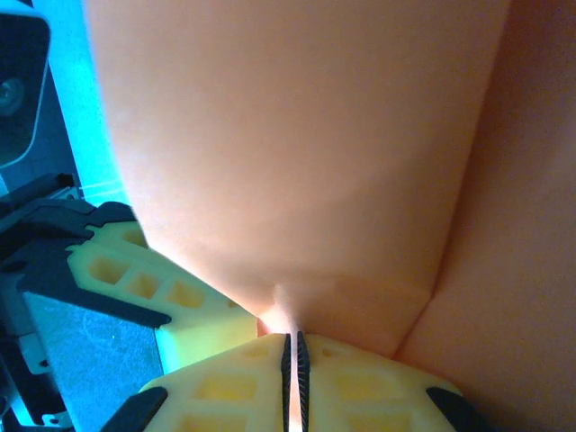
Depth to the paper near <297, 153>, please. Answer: Around 65 mm.
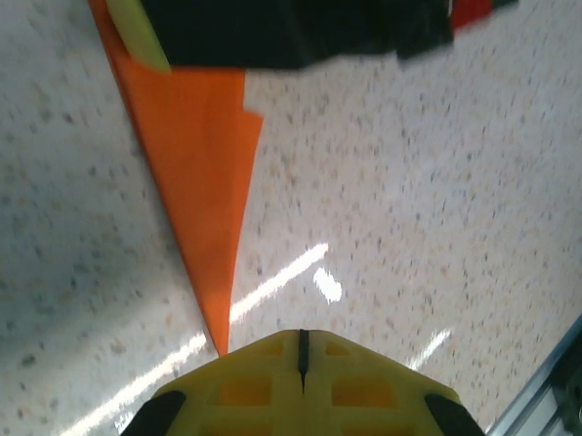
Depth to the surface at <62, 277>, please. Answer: Around 117 mm.
